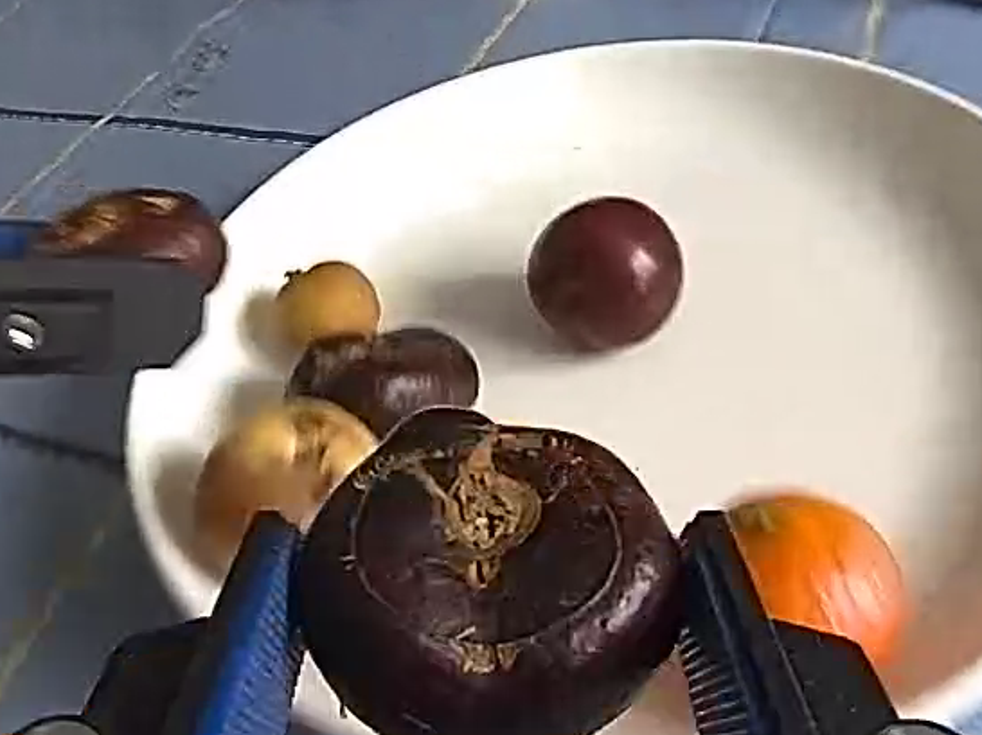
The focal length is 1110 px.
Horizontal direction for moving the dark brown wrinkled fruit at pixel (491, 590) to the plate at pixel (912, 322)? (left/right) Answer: right
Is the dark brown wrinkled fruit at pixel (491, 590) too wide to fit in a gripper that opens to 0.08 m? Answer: nope
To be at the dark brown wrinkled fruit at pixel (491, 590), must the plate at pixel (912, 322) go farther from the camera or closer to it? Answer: closer
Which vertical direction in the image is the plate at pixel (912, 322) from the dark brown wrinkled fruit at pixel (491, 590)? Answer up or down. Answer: up
